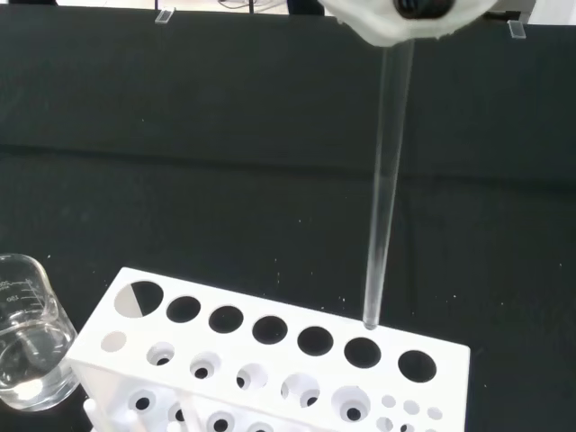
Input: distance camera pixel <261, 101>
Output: Roughly 25.9in from the viewpoint.
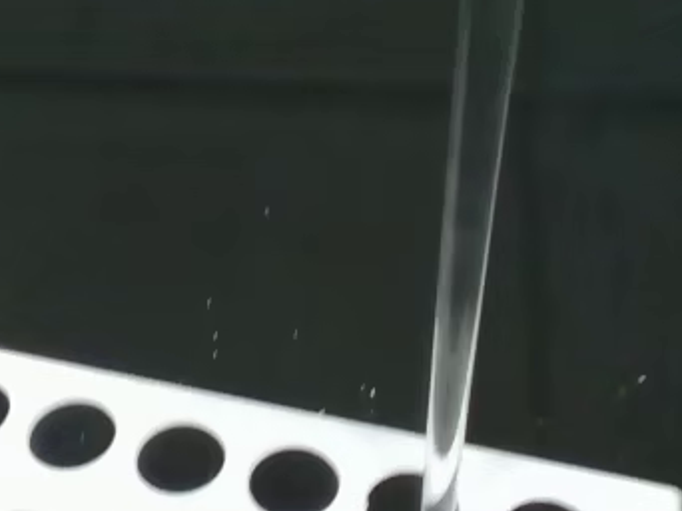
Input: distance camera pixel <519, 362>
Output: Roughly 17.0in from the viewpoint.
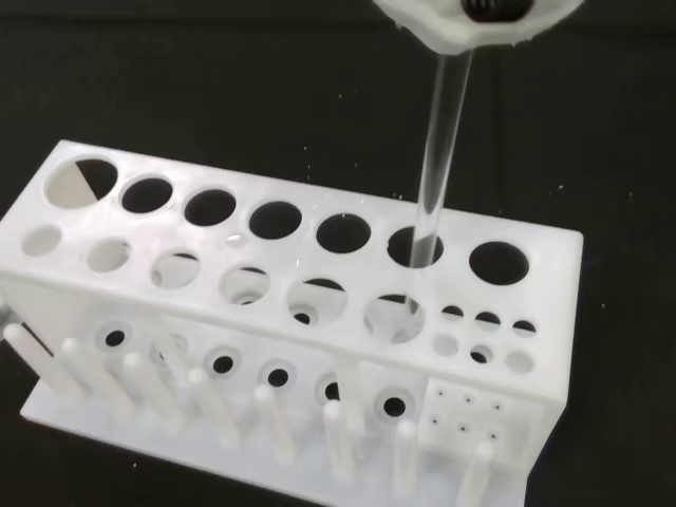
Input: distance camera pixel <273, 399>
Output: Roughly 9.6in from the viewpoint.
